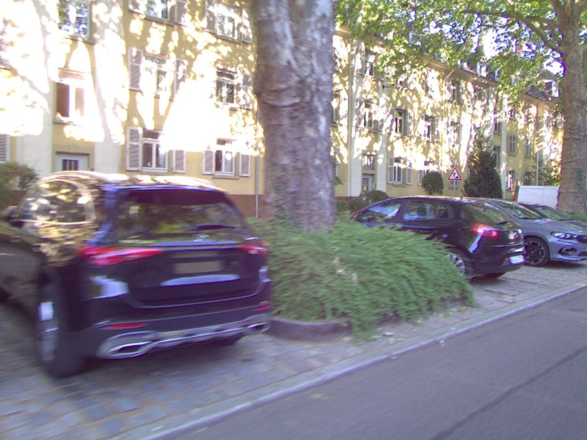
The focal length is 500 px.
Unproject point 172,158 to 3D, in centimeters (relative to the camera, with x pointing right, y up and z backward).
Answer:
(-483, 238, -1939)

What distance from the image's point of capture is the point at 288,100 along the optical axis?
6699 millimetres

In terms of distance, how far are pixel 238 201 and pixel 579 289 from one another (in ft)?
23.6

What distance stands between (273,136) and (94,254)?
13.0 ft

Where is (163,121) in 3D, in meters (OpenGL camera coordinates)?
(-5.11, 3.73, -19.05)

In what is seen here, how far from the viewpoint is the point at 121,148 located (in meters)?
17.8

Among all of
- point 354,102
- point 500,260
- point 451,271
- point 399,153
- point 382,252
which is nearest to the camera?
point 382,252

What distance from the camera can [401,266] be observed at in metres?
6.32

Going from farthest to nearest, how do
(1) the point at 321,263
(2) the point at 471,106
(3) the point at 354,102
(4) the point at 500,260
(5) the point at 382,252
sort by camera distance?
1. (2) the point at 471,106
2. (3) the point at 354,102
3. (4) the point at 500,260
4. (5) the point at 382,252
5. (1) the point at 321,263

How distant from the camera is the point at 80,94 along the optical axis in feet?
60.8

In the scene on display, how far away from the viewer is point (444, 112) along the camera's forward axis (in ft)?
114

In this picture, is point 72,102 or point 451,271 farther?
point 72,102

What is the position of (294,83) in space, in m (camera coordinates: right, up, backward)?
(0.01, 1.76, -6.63)

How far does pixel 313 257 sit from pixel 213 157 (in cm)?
1544

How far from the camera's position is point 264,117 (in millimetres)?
7049

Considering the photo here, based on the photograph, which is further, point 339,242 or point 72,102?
point 72,102

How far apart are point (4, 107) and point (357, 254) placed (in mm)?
13840

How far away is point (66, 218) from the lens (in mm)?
4187

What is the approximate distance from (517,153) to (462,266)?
132 feet

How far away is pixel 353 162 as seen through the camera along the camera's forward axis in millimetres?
27444

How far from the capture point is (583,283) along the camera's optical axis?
31.1ft

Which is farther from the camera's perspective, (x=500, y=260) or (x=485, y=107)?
(x=485, y=107)

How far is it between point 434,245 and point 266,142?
9.37 ft
